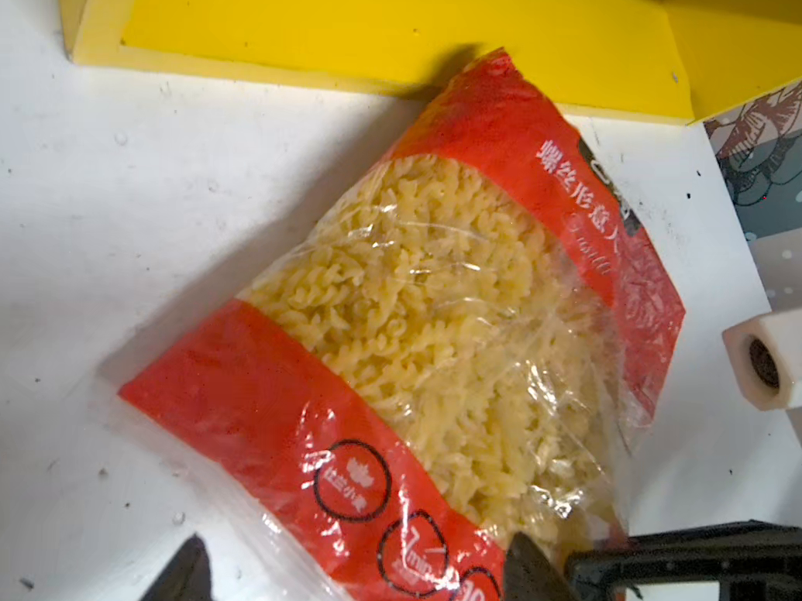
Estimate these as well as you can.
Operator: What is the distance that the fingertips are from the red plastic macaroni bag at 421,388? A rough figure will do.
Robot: 0.07 m
